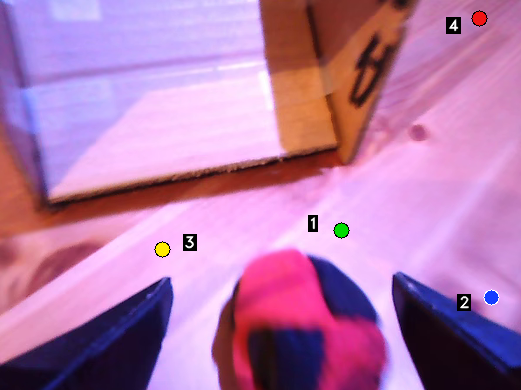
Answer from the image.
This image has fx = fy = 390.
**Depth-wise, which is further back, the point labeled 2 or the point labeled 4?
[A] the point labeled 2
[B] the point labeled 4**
B

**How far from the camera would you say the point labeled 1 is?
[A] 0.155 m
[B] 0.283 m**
A

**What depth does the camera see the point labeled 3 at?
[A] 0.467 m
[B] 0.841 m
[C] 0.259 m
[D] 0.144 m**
D

